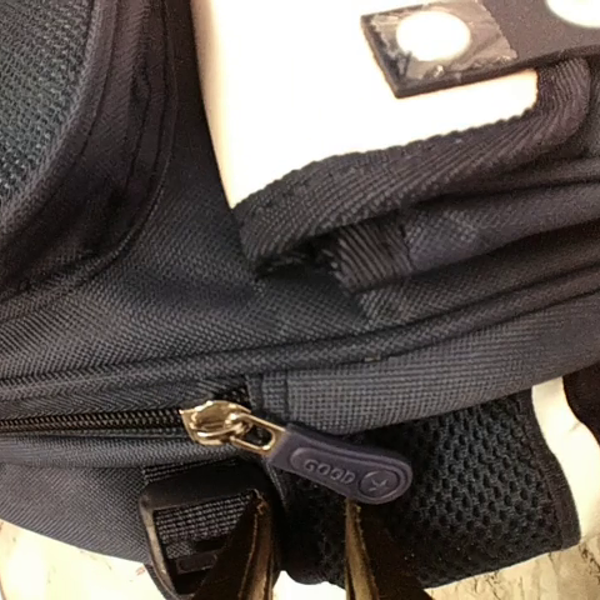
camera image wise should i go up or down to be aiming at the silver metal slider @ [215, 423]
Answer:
up
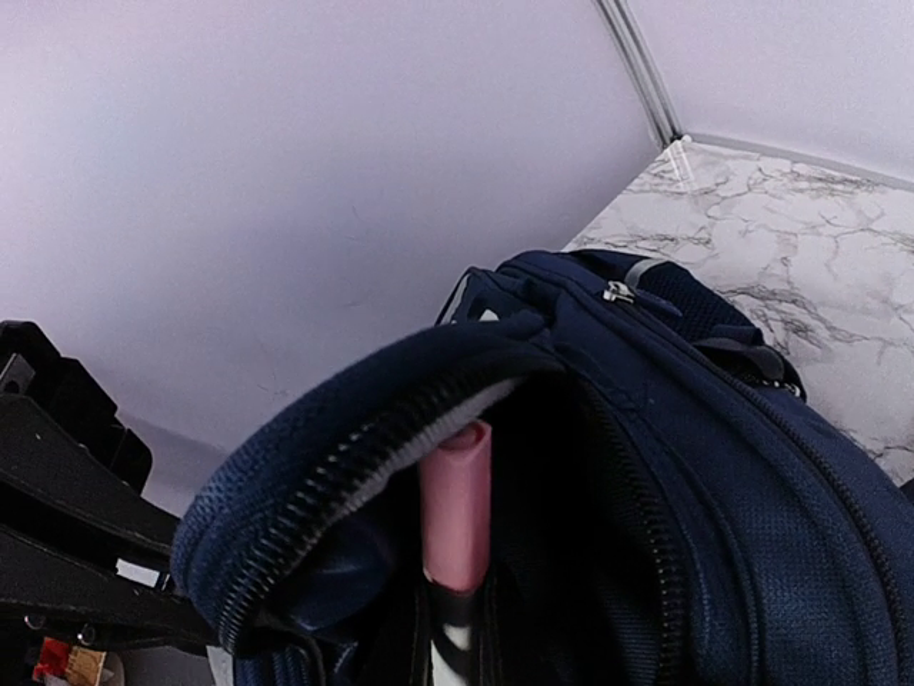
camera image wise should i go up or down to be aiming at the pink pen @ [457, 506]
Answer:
up
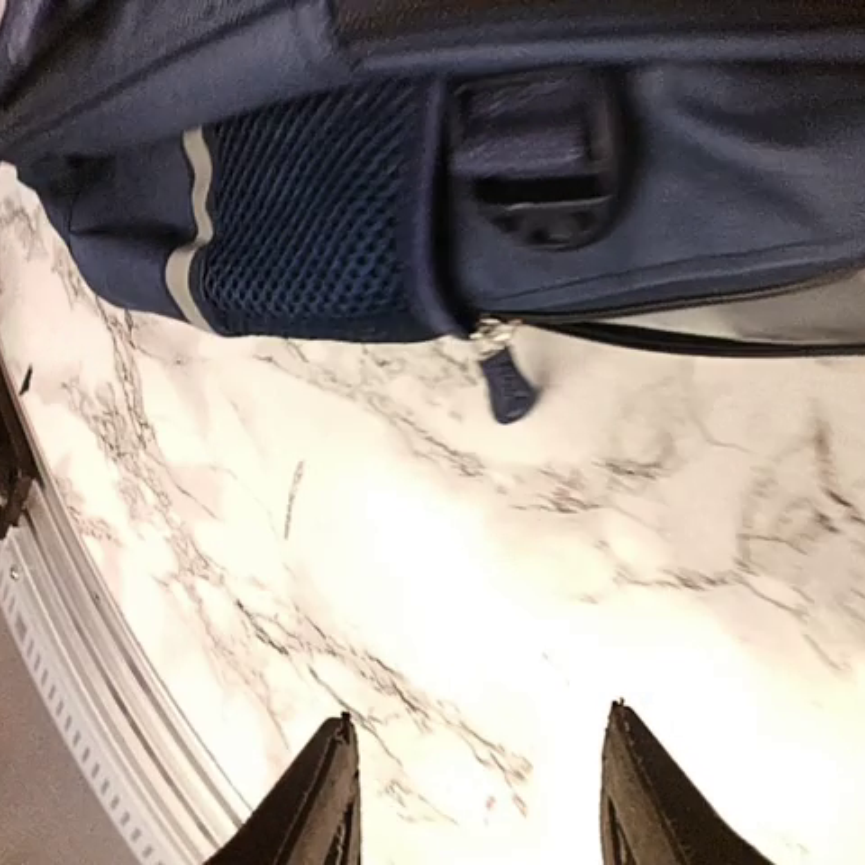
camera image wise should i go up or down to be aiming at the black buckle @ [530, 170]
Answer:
up
